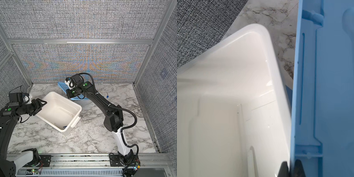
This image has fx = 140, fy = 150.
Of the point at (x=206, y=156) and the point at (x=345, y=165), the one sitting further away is the point at (x=206, y=156).
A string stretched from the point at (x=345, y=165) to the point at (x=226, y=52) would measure 20 cm.
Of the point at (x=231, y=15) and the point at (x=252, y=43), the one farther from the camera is the point at (x=231, y=15).
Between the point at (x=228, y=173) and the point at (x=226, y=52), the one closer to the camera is the point at (x=226, y=52).
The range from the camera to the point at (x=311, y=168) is 10 cm.
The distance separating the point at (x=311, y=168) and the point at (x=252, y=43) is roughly 17 cm.
